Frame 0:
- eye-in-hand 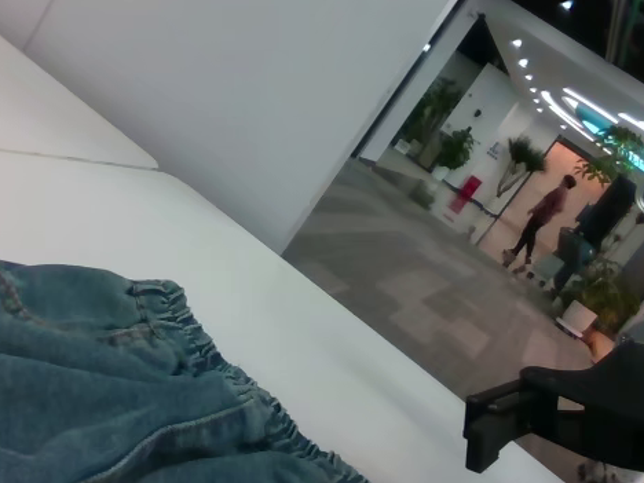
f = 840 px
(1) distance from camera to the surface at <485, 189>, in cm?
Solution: 515 cm
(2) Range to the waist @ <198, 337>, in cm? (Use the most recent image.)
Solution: 48 cm
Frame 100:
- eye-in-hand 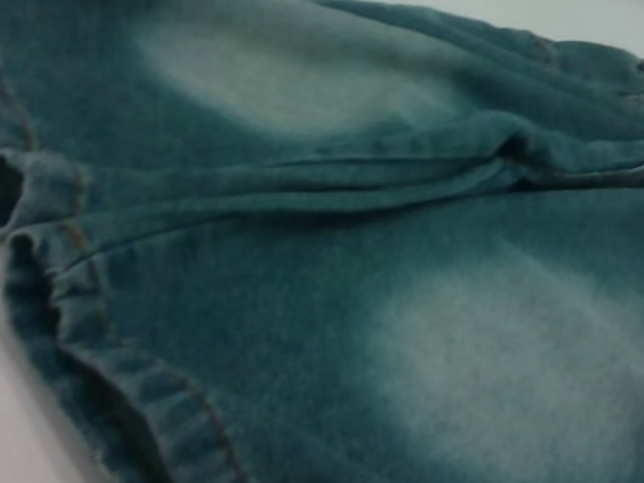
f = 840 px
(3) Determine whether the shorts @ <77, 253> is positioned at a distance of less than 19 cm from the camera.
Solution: Nope
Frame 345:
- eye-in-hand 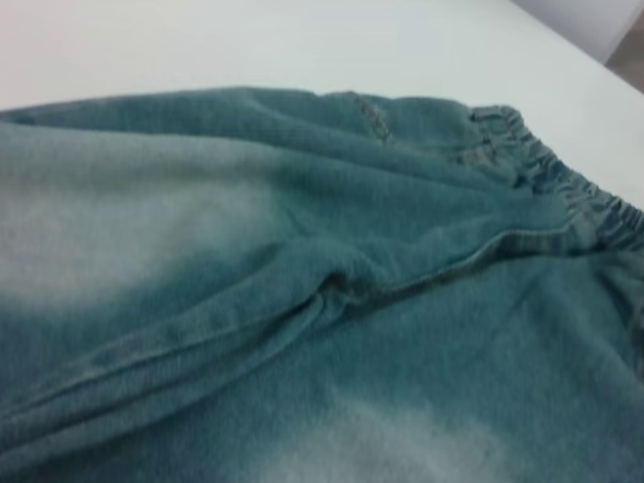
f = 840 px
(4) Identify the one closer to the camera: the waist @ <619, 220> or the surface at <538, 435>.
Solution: The surface at <538, 435>
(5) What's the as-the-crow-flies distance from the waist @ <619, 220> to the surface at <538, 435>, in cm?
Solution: 19 cm
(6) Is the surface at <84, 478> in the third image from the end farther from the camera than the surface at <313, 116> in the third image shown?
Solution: Nope
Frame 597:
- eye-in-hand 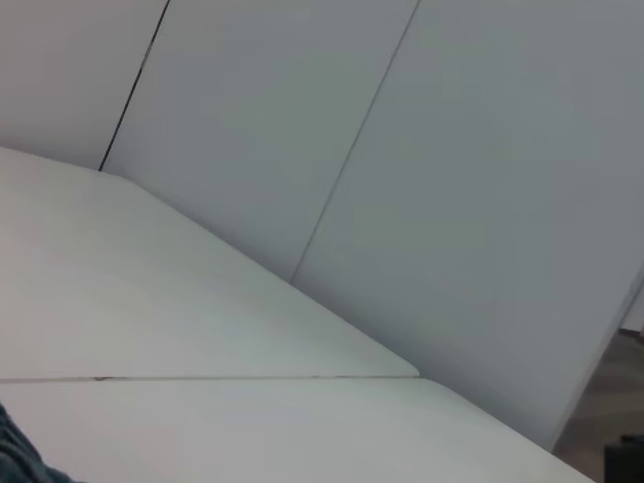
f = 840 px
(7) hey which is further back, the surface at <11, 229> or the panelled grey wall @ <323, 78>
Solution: The panelled grey wall @ <323, 78>
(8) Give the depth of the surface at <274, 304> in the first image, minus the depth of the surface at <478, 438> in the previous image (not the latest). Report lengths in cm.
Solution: 34 cm
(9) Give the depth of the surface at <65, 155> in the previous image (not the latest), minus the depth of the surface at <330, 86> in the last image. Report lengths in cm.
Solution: -79 cm
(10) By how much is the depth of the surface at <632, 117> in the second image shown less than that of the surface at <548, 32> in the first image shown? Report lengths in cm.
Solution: 454 cm
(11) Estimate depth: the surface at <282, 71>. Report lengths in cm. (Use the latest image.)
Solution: 117 cm
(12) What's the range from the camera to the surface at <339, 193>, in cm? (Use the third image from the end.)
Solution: 31 cm
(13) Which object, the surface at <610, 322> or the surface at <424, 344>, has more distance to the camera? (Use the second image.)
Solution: The surface at <610, 322>
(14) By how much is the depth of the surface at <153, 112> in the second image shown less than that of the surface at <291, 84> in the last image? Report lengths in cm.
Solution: 83 cm
